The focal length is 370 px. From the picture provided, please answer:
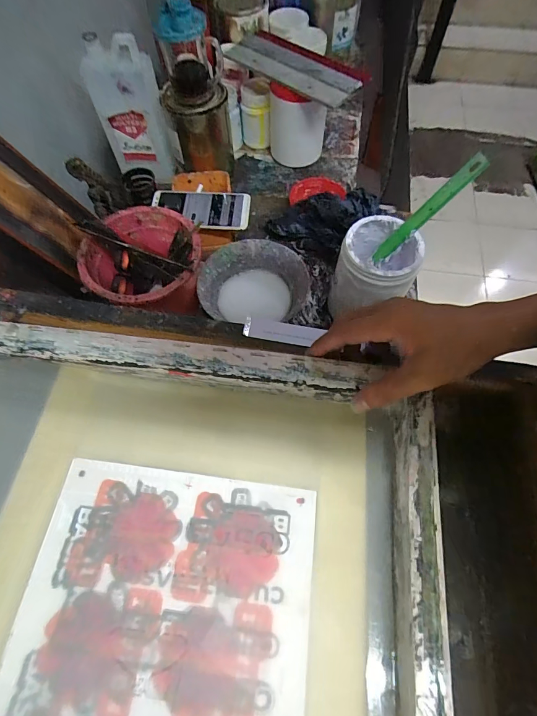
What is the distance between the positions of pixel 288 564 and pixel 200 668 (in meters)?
0.09

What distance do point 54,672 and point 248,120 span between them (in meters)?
0.81

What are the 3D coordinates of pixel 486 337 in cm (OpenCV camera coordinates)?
(17.0, -1.6, 28.5)

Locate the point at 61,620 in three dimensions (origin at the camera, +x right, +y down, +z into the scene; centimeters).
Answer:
(-15.3, 19.4, 27.0)

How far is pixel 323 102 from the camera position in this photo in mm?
578

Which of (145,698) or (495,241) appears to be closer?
(145,698)

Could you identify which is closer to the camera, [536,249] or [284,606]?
[284,606]

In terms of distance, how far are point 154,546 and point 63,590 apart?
0.07m

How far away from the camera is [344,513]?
31.0 centimetres

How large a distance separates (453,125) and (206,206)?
2.23 m

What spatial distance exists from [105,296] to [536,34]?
2747 mm

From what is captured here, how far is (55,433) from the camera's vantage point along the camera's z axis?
325mm

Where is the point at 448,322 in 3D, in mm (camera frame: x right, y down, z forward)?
(143, -28, 292)

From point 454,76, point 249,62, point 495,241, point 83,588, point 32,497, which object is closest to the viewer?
point 83,588

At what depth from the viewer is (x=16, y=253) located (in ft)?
1.51

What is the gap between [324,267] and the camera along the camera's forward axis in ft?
1.97

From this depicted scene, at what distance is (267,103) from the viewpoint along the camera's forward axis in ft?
2.15

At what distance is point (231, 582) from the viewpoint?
28.2cm

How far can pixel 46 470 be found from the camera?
0.32m

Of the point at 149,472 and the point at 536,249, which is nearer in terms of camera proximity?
the point at 149,472

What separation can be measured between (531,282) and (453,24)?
137.6cm

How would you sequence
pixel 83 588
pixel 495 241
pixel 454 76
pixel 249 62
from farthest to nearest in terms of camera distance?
pixel 454 76
pixel 495 241
pixel 249 62
pixel 83 588

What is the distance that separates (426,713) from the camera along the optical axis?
22.5 cm
